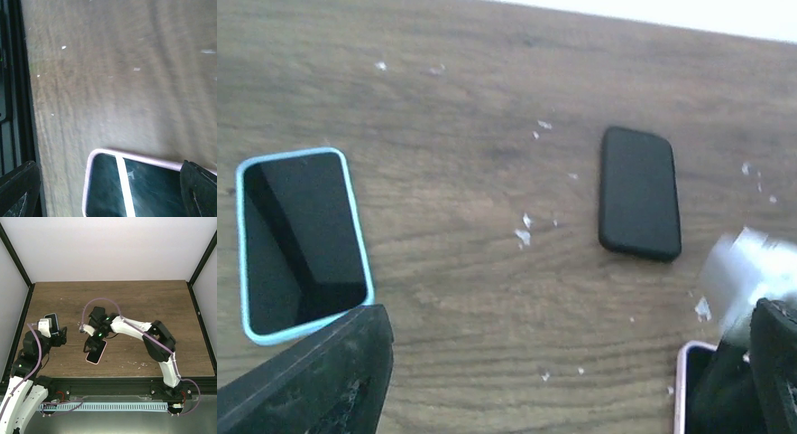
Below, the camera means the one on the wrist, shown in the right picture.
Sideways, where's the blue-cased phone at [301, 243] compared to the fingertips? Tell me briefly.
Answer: Probably 7.6 inches to the left.
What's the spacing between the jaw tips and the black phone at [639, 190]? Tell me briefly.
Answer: 13.3 inches, roughly.
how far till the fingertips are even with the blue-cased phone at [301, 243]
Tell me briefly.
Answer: Roughly 7.5 inches.
